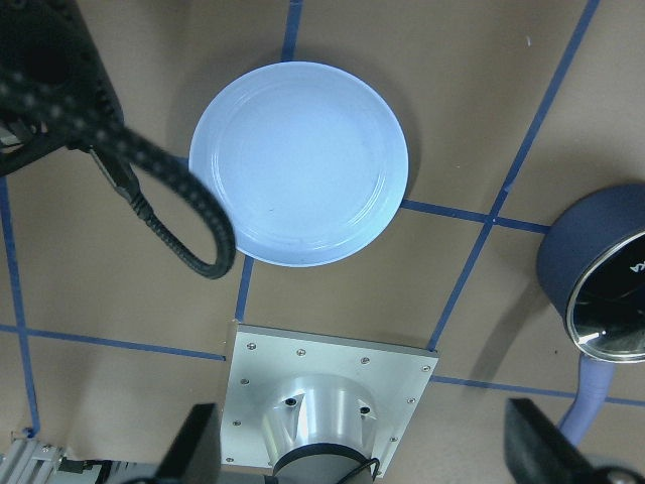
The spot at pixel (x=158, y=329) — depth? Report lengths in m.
That's 0.551 meters.
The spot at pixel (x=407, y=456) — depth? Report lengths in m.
That's 0.703 meters.
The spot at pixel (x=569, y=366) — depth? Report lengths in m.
That's 0.613 meters.
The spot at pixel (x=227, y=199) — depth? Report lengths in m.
That's 0.460 meters.
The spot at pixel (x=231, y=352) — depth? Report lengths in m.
That's 0.563 meters.
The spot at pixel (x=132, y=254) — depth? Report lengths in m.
That's 0.495 meters.
